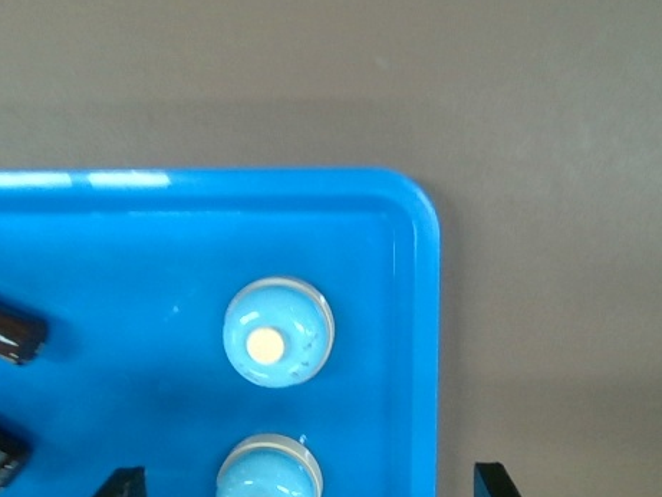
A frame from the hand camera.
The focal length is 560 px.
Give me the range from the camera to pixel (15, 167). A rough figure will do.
34 cm
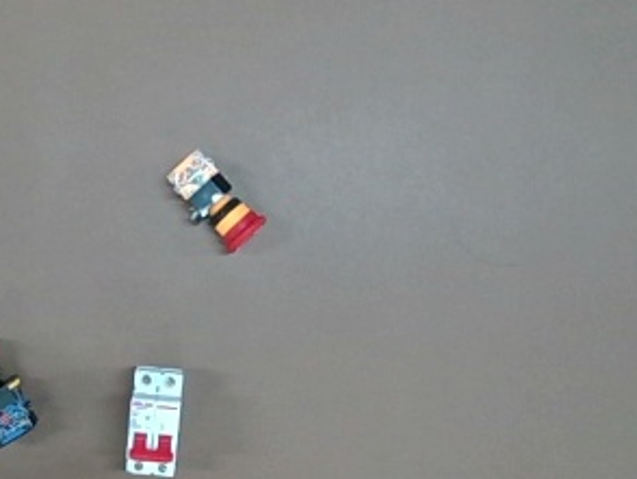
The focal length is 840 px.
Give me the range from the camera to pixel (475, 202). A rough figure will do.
68 cm
